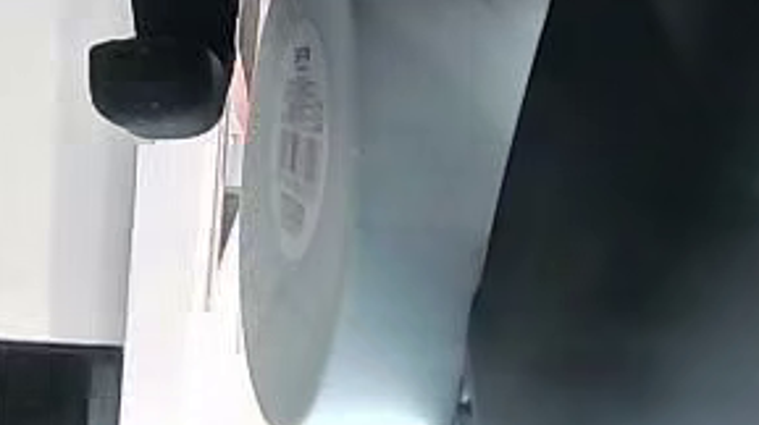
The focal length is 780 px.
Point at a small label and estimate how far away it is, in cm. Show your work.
Position in the image: (298, 153)
Edge pixels: (292, 258), (311, 25)
Span in pixels = sqrt((311 - 292)^2 + (258 - 25)^2) = 234 px
Physical span ≈ 2.9 cm
Depth = focal length * physical span / span in pixels = 780 * 2.9 / 234 = 9.7 cm
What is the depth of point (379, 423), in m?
0.090
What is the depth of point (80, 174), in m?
0.529
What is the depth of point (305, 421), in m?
0.092
